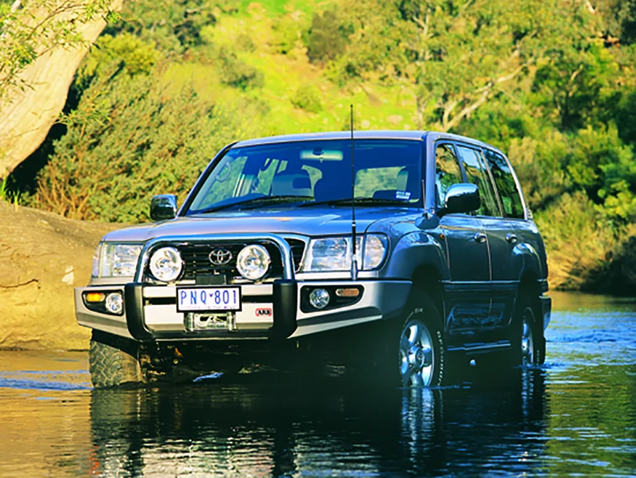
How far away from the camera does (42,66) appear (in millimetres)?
22875

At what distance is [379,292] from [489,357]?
12.8 feet

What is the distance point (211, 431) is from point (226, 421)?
1.42ft

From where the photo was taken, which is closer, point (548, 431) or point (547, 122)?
point (548, 431)

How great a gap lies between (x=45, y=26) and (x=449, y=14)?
51735 mm

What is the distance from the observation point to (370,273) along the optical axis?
32.9ft

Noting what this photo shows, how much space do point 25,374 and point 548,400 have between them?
15.2 ft

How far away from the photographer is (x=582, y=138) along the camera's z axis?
154 ft

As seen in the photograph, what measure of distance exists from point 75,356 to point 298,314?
18.6ft

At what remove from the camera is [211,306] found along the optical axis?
10086mm

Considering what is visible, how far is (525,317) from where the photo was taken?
43.7ft

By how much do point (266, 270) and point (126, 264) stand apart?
1.13 metres

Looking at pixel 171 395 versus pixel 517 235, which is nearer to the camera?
pixel 171 395

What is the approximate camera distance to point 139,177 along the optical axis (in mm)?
26375

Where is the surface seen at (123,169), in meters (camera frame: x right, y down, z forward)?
(-3.35, -1.20, 26.28)

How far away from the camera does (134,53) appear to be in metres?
54.2

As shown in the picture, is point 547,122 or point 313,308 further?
point 547,122

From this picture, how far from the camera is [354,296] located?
391 inches

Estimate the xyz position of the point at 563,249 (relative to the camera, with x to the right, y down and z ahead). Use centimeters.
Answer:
(564, 24, 3503)

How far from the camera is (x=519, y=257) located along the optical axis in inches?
510

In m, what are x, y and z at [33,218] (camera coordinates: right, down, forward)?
(-3.21, -0.23, 17.19)

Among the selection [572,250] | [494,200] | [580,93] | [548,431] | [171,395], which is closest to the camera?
[548,431]

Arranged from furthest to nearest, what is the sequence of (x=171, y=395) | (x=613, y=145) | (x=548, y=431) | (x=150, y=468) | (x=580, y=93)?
1. (x=580, y=93)
2. (x=613, y=145)
3. (x=171, y=395)
4. (x=548, y=431)
5. (x=150, y=468)
